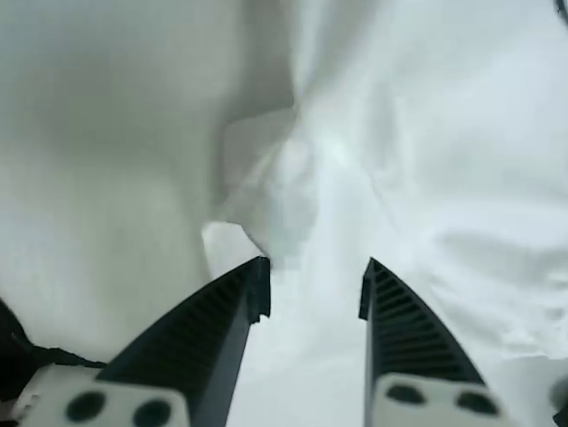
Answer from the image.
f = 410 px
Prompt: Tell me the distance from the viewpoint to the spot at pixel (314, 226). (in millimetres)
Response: approx. 167 millimetres

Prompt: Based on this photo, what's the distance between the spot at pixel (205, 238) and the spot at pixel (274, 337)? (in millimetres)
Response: approx. 61 millimetres

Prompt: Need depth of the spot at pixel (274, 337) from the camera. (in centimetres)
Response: approx. 19.5 centimetres

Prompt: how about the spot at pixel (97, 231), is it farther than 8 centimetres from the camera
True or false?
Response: true

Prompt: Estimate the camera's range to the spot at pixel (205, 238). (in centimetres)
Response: approx. 17.2 centimetres

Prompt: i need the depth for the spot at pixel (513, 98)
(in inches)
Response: approx. 5.5 inches

